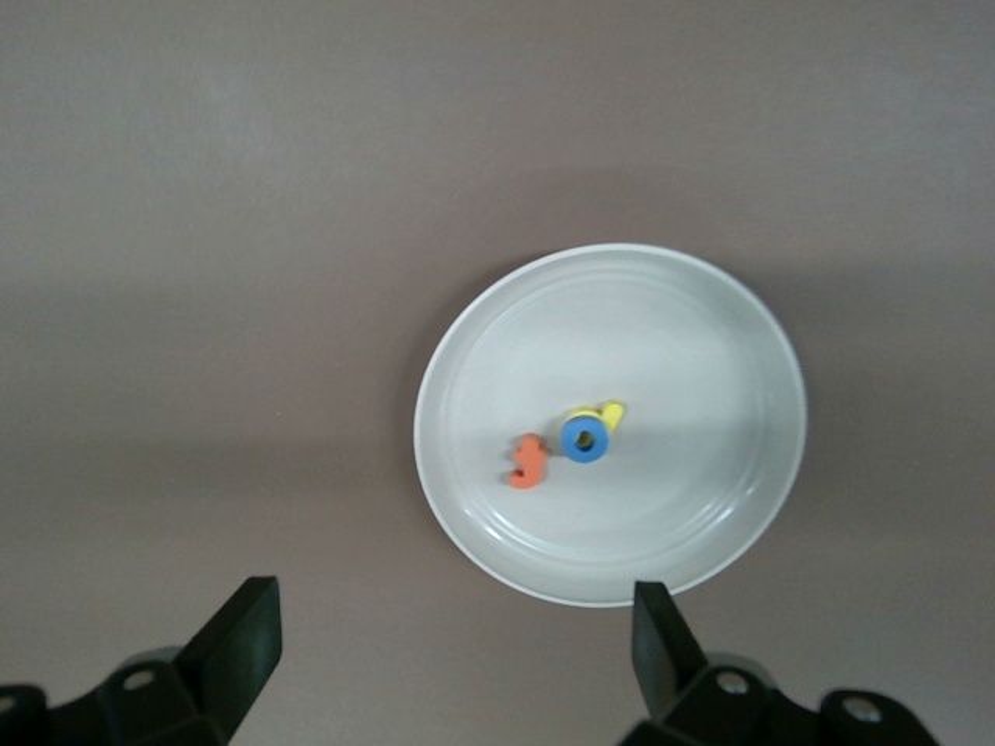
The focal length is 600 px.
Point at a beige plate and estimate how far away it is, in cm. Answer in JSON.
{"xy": [669, 333], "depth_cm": 30.7}
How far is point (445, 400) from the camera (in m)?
0.311
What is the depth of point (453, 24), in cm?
27.7
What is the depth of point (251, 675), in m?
0.132
